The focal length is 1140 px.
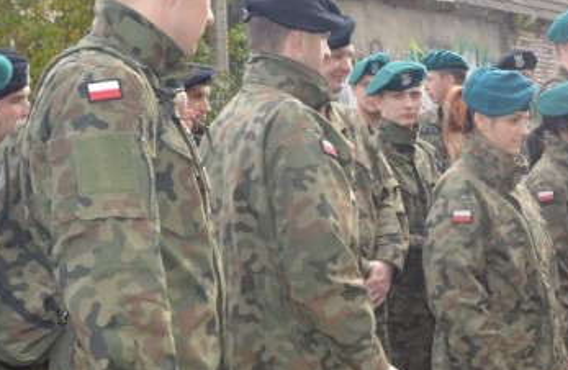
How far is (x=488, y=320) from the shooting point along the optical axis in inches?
165

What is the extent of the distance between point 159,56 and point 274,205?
0.75m

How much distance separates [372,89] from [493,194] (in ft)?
5.74

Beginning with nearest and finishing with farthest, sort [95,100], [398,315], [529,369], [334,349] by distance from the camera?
[95,100], [334,349], [529,369], [398,315]

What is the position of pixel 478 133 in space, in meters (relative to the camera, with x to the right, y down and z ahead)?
(0.77, -0.21, 4.51)

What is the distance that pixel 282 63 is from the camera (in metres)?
3.62

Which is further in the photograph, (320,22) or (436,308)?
(436,308)

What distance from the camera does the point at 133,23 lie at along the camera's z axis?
273 centimetres

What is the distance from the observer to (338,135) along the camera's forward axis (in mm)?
3491

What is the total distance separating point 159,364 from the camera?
2.40 meters

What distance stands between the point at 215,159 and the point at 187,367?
114cm

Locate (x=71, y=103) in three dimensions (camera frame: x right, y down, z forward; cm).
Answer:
(-45, -17, 252)

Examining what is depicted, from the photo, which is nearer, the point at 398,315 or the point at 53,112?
the point at 53,112

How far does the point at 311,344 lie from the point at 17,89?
187 centimetres

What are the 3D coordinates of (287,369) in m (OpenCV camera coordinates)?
(0.01, 0.53, 3.30)

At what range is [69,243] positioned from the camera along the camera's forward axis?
2.44m

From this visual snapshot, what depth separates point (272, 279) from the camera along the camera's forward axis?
3.41 meters

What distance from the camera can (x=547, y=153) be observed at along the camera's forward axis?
207 inches

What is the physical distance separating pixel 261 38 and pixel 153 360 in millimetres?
1554

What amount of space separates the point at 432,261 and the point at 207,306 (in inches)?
72.3

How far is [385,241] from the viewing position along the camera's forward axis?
506 cm

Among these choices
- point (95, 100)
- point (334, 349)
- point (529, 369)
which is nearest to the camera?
point (95, 100)

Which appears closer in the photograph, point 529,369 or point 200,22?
point 200,22
